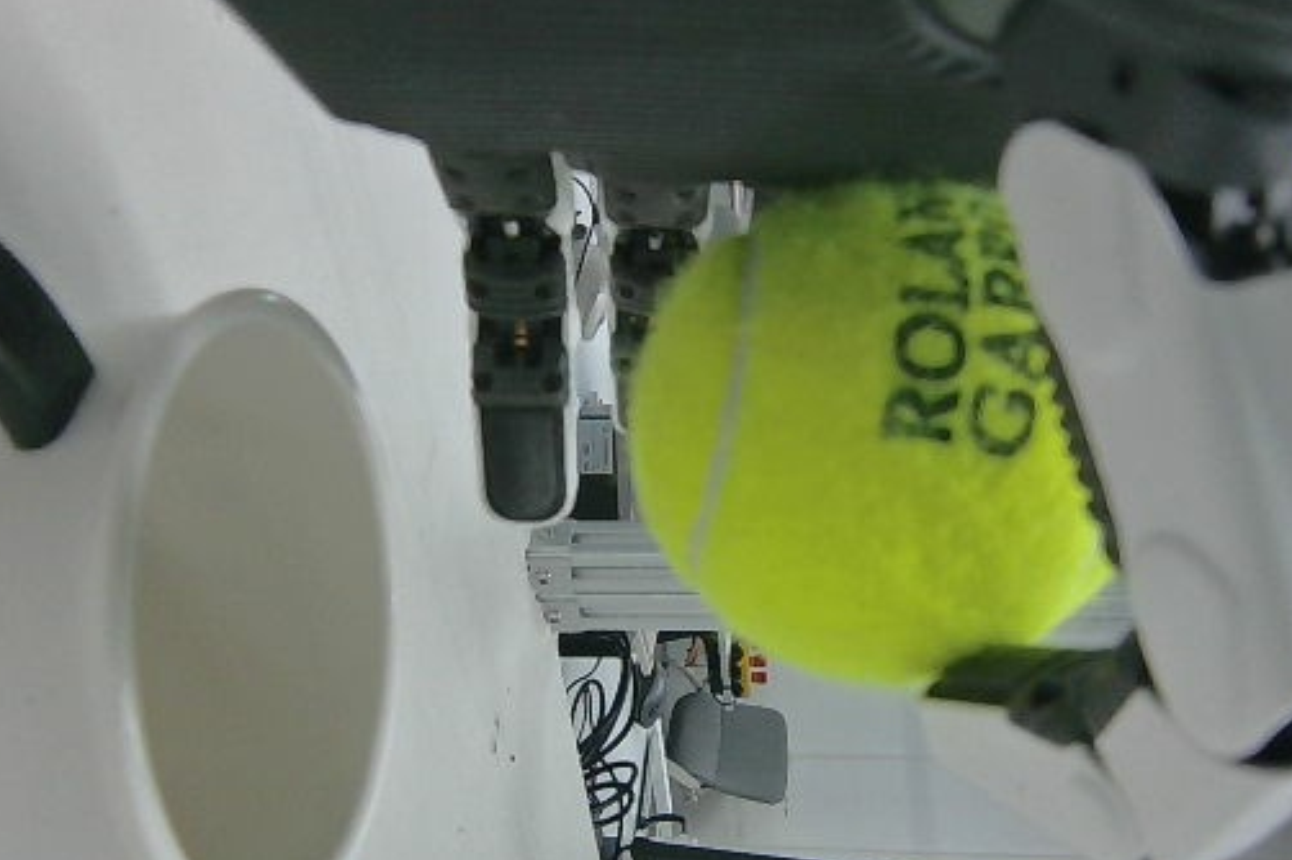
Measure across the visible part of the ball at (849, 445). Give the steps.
Actual size ~ 5.0 cm
Edges: (777, 201), (920, 685)
Size in the image = sqrt((920 - 777)**2 + (685 - 201)**2) = 505 px
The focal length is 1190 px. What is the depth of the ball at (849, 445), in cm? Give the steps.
Distance from the camera = focal length * actual size / size in the image = 1190 * 5.0 / 505 = 11.8 cm
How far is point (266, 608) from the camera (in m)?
0.23
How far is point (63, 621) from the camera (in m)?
0.14
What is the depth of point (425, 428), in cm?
52.1
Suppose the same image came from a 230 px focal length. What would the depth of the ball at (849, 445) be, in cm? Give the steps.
Distance from the camera = focal length * actual size / size in the image = 230 * 5.0 / 505 = 2.3 cm
